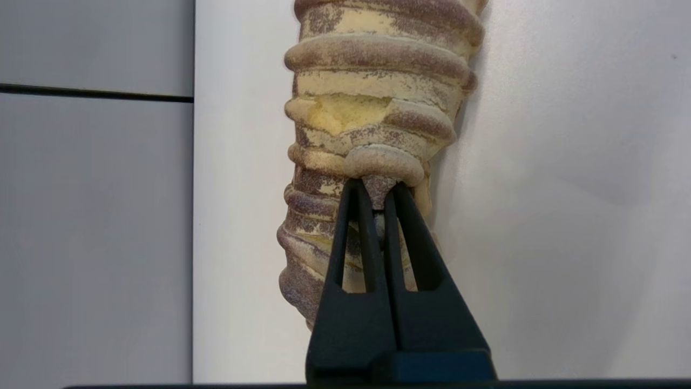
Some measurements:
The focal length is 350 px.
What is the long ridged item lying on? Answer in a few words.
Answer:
On a white surface
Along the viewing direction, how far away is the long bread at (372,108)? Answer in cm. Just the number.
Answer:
10.8
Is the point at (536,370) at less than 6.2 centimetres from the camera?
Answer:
no
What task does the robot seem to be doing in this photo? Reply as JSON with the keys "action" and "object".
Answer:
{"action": "grasping", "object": "ridged tan and brown bread-like item"}
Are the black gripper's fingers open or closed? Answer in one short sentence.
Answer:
The gripper's fingers are nearly closed.
